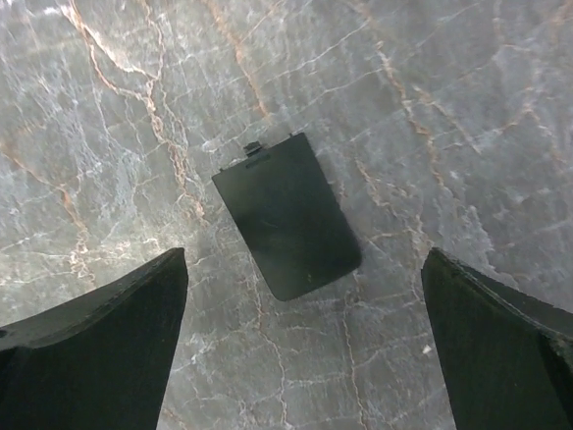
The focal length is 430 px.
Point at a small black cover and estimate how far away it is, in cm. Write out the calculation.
Pixel: (275, 190)
Edges: (254, 149), (322, 285)
Span in the image = sqrt((322 - 254)^2 + (285 - 149)^2) = 152 px
Real span ≈ 5.8 cm
Depth = focal length * real span / span in the image = 430 * 5.8 / 152 = 16.4 cm
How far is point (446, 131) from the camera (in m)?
0.159
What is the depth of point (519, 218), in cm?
16.5
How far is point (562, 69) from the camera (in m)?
0.156
